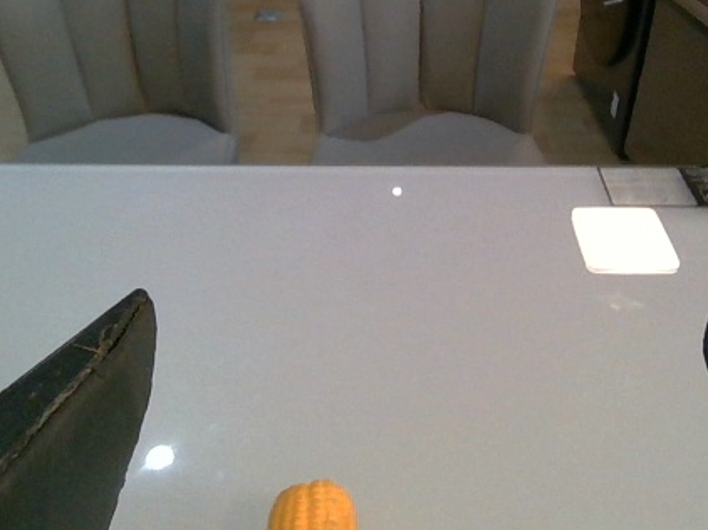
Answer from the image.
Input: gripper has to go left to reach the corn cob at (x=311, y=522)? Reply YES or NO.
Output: YES
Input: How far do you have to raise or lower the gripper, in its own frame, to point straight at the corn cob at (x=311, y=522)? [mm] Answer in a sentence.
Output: The gripper's vertical error to the corn cob at (x=311, y=522), expressed in its own frame, is 285 mm down.
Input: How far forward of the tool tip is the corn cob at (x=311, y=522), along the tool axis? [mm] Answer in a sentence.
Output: The gripper's remaining advance to be level with the corn cob at (x=311, y=522) is 145 mm.
